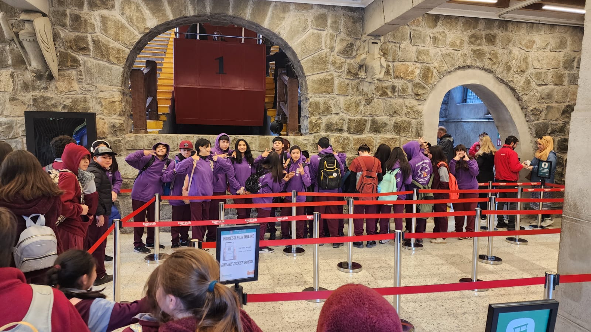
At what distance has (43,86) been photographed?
5617 mm

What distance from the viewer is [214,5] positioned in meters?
6.07

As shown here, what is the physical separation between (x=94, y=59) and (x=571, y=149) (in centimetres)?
627

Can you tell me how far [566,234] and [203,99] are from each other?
6.86m

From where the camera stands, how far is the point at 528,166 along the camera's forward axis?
7.32 meters

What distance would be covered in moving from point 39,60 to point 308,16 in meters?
4.28

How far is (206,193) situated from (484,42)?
20.7 ft

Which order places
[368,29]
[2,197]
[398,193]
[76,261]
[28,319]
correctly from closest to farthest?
[28,319]
[76,261]
[2,197]
[398,193]
[368,29]

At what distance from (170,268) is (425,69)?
6.99m

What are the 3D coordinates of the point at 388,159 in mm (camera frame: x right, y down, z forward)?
(1464, -107, 5789)

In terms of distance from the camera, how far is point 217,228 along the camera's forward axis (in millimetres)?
2281

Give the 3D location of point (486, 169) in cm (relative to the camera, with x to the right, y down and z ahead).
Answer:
(377, 7, 727)

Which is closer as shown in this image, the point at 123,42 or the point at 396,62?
the point at 123,42

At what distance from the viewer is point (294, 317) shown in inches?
132

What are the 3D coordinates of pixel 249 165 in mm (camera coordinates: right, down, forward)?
(-716, -3, 5789)

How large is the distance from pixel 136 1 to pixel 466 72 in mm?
6269

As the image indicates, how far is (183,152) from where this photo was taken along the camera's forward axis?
17.6 feet

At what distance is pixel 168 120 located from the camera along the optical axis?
29.2 ft

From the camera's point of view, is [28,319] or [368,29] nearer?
[28,319]

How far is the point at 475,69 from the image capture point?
7531 mm

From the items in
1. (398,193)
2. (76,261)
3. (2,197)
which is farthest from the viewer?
(398,193)

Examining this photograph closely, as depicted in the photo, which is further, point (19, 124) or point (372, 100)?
point (372, 100)

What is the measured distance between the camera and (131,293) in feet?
12.4
